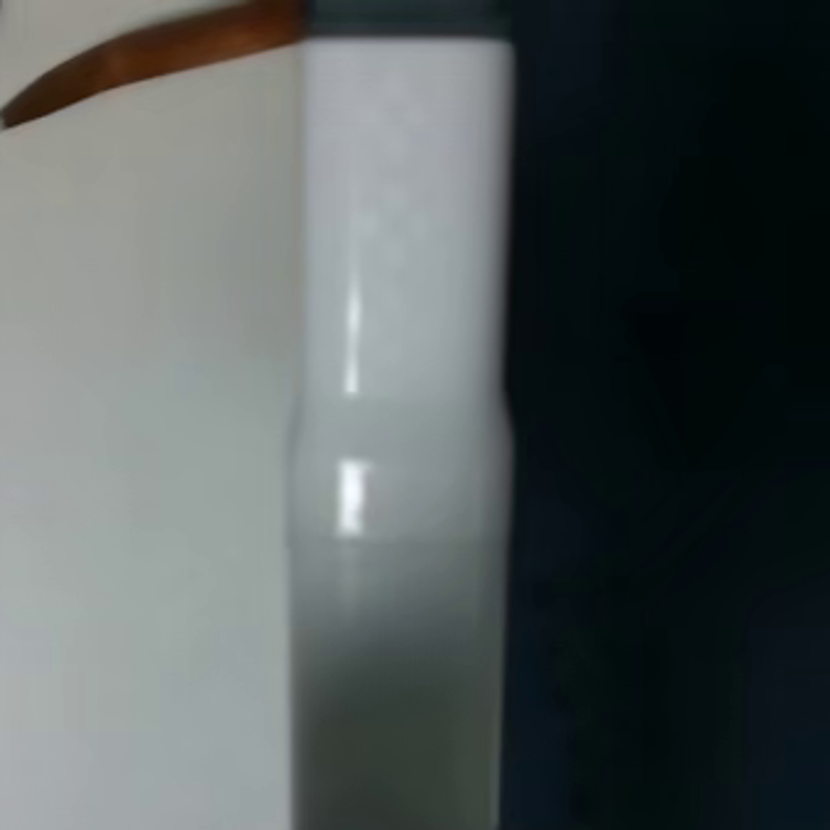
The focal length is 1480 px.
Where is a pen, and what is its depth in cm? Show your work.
Position in the image: (395, 490)
Opposite edges: (289, 586), (505, 588)
Span in the image = √((505 − 289)² + (588 − 586)²) = 216 px
True span ≈ 1.5 cm
Depth = focal length × true span ÷ span in the image = 1480 × 1.5 ÷ 216 = 10.3 cm
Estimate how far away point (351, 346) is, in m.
0.10
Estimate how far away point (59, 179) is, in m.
0.22
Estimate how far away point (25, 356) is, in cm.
22.8
